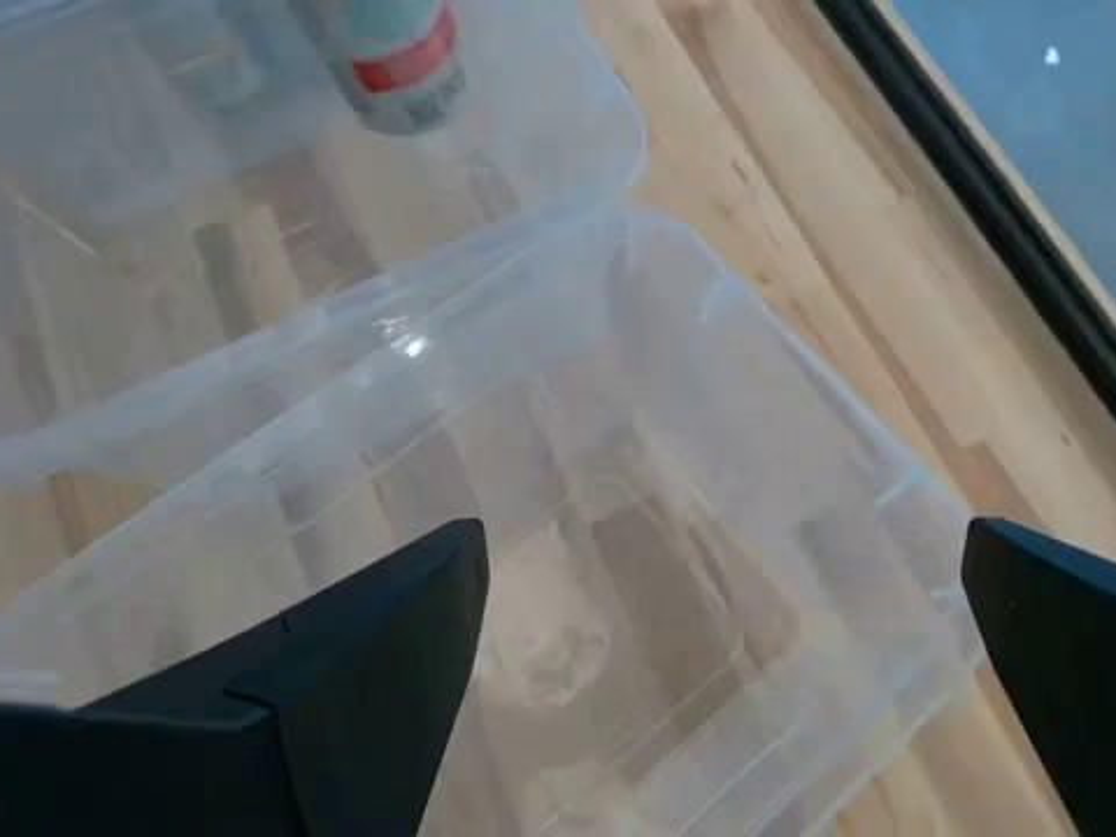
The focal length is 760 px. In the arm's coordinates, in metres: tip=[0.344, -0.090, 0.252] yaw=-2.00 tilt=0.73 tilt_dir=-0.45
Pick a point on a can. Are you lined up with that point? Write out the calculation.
Can: at (384, 38)
Going straight down, the gripper lands at: (678, 664)
Gap right in the picture ≈ -0.115 m
Gap up in the picture ≈ 0.215 m
Picture right, in the arm's axes = (cos(yaw), sin(yaw)) = (cos(-2.00), sin(-2.00)) = (-0.416, -0.909)
Picture up, in the arm's axes = (-sin(yaw), cos(yaw)) = (0.909, -0.416)
Move = gap right × picture right + gap up × picture up = -0.115 × (-0.416, -0.909) + 0.215 × (0.909, -0.416) = (0.243, 0.015) m
New position = tip + move = (0.344, -0.090) + (0.243, 0.015) = (0.587, -0.075) m
Distance to move = √(0.243² + 0.015²) = 0.243 m
Lined up (within 0.02 m)? 0.243 ≥ 0.02, so no
